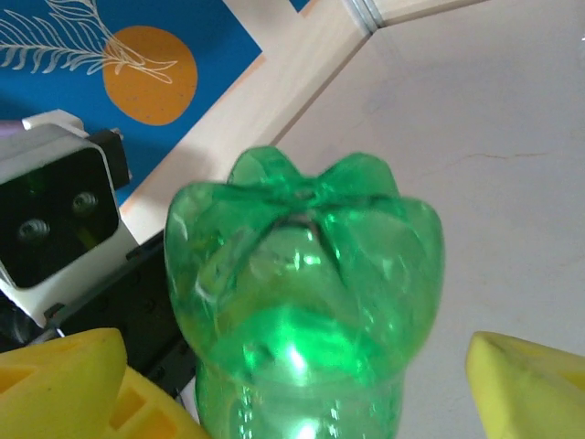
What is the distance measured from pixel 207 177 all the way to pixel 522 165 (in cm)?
54.5

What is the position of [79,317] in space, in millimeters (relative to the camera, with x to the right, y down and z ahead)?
(-78, 36, 131)

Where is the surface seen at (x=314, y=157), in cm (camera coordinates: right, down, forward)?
(3.9, -9.9, 57.9)

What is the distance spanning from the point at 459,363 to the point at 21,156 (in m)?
0.279

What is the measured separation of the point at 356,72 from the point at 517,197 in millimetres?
456

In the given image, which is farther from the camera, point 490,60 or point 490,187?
point 490,60

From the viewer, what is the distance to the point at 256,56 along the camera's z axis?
2.278 ft

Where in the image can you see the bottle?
[302,293]

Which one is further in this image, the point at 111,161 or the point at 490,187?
the point at 490,187

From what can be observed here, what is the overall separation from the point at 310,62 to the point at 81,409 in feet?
2.532

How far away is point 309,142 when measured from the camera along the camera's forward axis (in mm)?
624

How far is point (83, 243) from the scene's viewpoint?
5.20 inches

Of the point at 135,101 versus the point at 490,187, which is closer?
the point at 490,187

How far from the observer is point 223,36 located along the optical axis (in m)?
0.655

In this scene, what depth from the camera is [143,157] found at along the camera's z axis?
0.650 m

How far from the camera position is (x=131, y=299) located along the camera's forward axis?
147 mm

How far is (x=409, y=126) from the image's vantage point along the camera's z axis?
468mm

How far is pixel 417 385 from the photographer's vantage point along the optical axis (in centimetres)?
26.4
